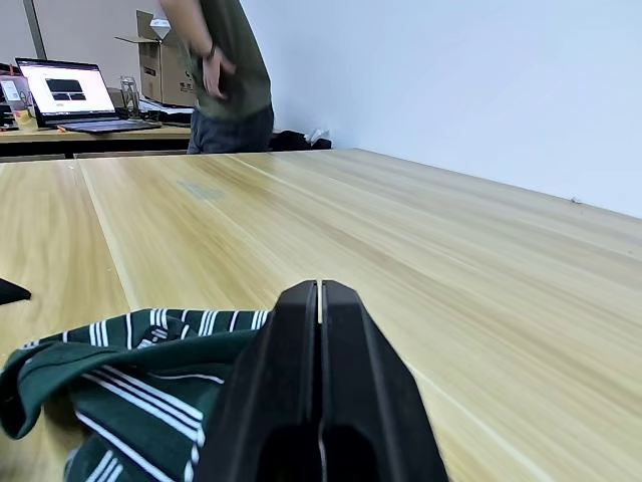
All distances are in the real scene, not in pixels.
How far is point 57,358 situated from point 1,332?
127mm

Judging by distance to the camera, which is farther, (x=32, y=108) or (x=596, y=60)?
(x=32, y=108)

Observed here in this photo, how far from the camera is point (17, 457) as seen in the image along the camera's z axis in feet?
0.53

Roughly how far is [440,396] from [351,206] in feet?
1.27

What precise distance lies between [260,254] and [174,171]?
459mm

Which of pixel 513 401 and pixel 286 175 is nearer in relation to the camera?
pixel 513 401

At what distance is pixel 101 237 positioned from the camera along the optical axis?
0.37m

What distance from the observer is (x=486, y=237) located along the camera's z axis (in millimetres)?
450

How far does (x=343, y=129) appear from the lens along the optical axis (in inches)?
42.48

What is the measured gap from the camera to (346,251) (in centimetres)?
38.7

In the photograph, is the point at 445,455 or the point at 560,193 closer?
the point at 445,455

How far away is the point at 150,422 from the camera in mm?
156

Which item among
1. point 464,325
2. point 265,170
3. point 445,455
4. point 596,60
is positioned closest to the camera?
point 445,455

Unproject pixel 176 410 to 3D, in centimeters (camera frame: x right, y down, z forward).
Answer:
(-7.7, 8.0, 16.3)

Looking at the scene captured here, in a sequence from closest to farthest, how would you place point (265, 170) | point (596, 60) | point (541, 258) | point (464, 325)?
1. point (464, 325)
2. point (541, 258)
3. point (596, 60)
4. point (265, 170)

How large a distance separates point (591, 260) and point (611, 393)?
25.1 centimetres

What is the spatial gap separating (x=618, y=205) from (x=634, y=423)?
1.800 ft

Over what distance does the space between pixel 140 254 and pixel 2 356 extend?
0.15 metres

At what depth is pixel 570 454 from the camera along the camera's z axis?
0.588 ft

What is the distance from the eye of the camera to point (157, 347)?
0.18 metres

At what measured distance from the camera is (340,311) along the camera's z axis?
7.5cm

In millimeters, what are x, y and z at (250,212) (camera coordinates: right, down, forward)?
(-113, -77, 488)

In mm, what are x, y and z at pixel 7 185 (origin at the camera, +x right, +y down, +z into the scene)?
(-531, -128, 508)
